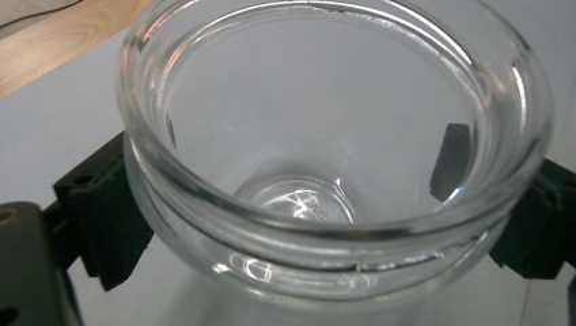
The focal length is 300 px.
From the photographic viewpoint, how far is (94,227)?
6.8cm

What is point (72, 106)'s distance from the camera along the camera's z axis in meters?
0.183

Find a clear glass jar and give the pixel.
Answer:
(326,163)

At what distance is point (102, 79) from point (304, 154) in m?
0.147

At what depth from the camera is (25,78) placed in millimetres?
219

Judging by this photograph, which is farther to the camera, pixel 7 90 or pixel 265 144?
pixel 7 90

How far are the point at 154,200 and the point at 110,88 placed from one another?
0.512ft

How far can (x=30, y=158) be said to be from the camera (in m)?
0.162

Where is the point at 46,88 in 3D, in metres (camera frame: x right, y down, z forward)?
(-0.156, -0.048, 0.189)

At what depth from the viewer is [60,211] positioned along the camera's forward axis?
68 millimetres

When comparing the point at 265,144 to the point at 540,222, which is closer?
the point at 540,222

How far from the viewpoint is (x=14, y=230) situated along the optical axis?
0.202ft

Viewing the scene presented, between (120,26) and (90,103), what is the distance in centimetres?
11.8

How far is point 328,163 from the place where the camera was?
0.532 feet

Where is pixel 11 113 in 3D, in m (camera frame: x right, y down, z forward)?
(-0.168, -0.030, 0.178)

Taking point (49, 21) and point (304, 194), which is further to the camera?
point (49, 21)

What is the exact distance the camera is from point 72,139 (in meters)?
0.170

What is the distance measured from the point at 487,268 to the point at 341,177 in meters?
0.080
